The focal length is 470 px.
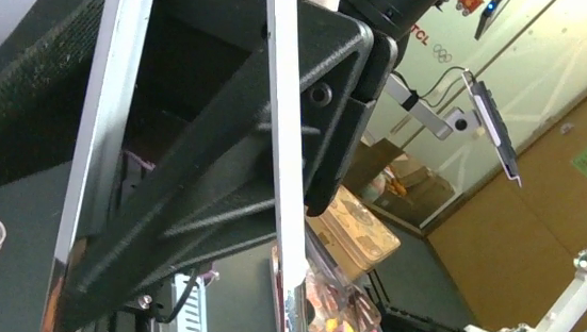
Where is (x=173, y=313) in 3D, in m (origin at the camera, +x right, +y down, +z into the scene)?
(-0.129, 0.158, 0.496)

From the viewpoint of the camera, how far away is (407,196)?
12.114 feet

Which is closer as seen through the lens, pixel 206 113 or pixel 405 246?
pixel 206 113

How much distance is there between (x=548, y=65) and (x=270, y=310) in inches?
129.04

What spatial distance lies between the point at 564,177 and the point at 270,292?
3339 mm

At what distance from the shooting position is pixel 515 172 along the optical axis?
673 mm

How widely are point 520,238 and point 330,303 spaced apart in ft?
10.447

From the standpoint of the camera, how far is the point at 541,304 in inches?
123.61

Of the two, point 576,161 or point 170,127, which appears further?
point 576,161

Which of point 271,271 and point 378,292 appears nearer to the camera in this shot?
point 271,271

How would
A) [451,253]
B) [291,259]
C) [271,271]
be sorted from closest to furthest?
[291,259], [271,271], [451,253]

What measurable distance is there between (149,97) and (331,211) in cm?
73.2

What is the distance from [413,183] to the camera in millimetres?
3638

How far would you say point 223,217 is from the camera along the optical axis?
0.110 m

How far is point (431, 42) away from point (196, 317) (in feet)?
9.057

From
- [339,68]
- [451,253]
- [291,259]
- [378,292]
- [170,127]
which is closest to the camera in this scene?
[291,259]

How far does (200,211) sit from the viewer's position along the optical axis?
102 millimetres

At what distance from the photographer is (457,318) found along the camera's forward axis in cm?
314.5

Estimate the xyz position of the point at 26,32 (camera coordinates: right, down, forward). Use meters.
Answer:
(-0.061, -0.030, 0.105)

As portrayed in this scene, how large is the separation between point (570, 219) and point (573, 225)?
0.043 metres

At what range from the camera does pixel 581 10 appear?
302.7 cm

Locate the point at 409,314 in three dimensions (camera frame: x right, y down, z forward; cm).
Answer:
(21.8, 27.8, 86.6)

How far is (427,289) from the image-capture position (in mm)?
3176
